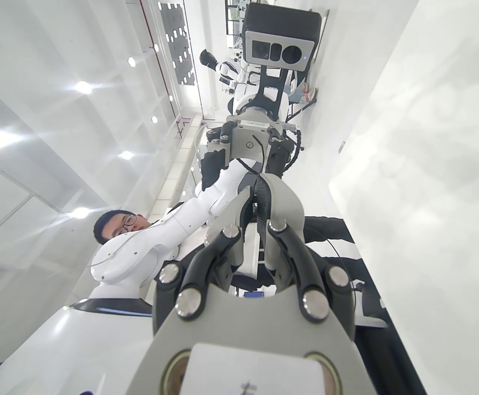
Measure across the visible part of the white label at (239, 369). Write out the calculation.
True size ≈ 3.6 cm
Endpoints: (186, 369), (321, 369)
Apparent size = 321 - 186 = 135 px
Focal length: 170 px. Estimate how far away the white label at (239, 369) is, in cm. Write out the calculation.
Depth = focal length * true size / apparent size = 170 * 3.6 / 135 = 4.5 cm
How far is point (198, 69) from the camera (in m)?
5.511
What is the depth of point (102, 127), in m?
3.815
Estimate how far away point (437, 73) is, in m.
0.232
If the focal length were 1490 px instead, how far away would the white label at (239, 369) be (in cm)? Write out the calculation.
Depth = focal length * true size / apparent size = 1490 * 3.6 / 135 = 39.7 cm
